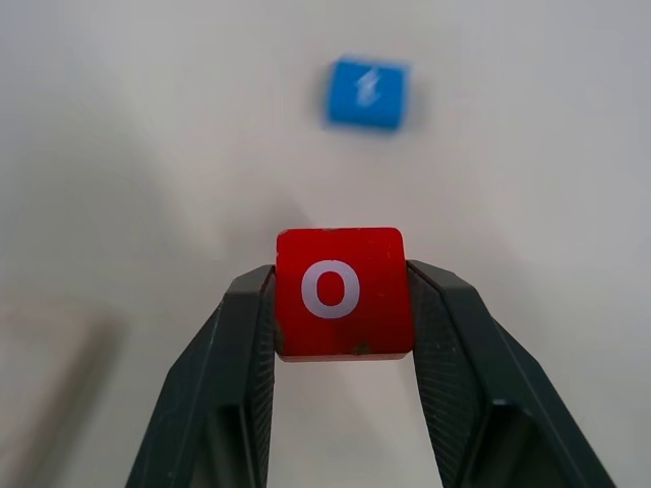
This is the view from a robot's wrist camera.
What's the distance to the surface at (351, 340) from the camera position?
3.5 inches
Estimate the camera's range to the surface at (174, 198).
6.3 inches
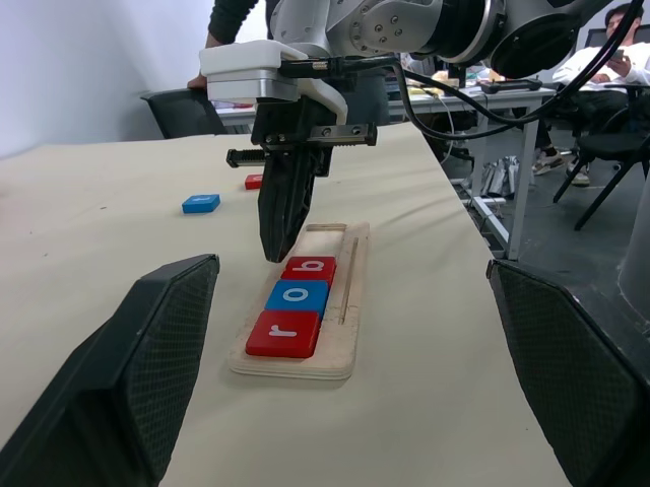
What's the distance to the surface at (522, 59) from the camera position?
11.0 inches
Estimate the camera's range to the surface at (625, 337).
2.4 inches
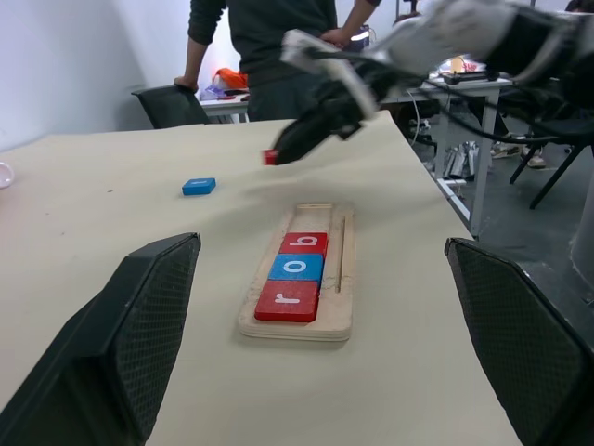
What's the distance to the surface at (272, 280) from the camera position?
8.3 inches
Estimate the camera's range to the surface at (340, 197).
13.1 inches
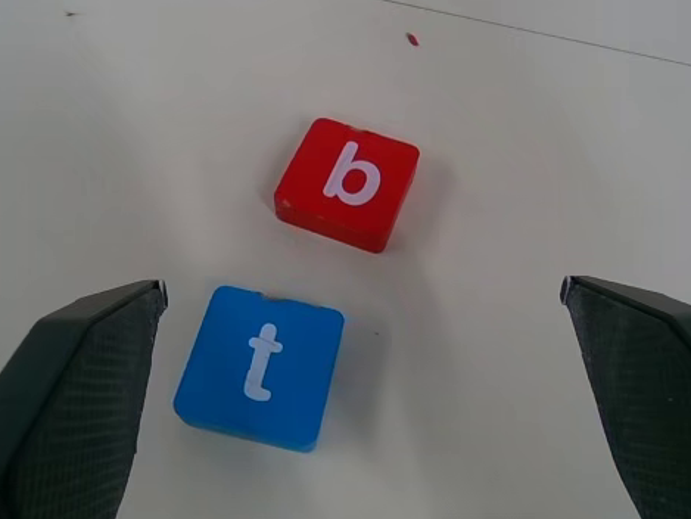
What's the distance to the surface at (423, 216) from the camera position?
6.7 inches
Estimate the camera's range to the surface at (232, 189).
6.9 inches
